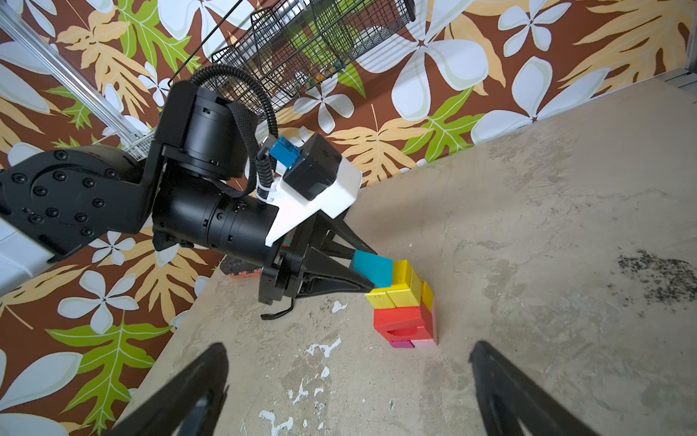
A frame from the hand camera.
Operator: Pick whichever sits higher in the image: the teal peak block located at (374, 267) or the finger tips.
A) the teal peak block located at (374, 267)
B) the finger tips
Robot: A) the teal peak block located at (374, 267)
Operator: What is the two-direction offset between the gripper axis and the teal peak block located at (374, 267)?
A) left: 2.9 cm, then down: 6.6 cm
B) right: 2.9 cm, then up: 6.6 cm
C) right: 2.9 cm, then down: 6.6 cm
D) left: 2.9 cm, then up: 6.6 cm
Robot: C) right: 2.9 cm, then down: 6.6 cm
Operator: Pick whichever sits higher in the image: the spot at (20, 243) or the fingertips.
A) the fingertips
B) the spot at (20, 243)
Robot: B) the spot at (20, 243)
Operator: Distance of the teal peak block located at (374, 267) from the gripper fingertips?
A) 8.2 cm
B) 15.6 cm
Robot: B) 15.6 cm
